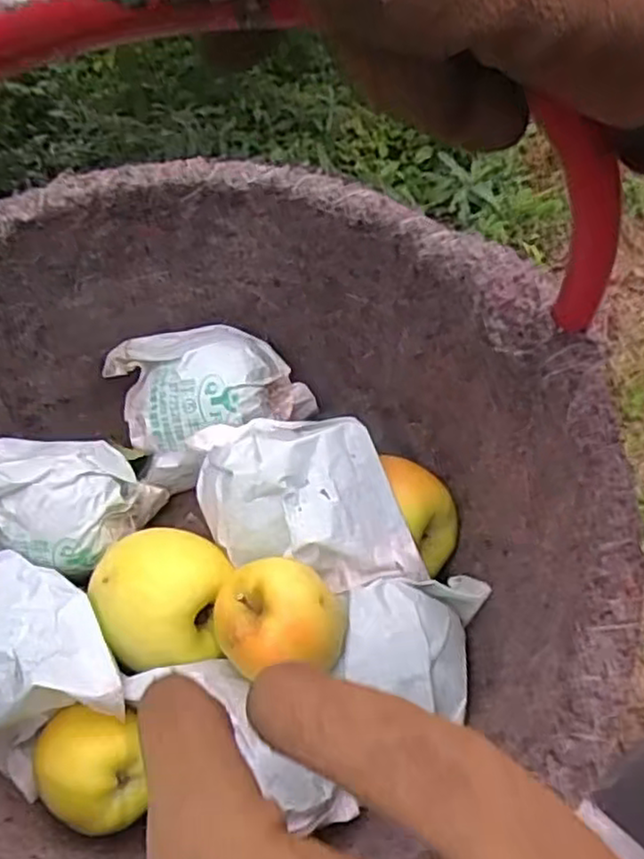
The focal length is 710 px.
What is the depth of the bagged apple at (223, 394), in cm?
48.7
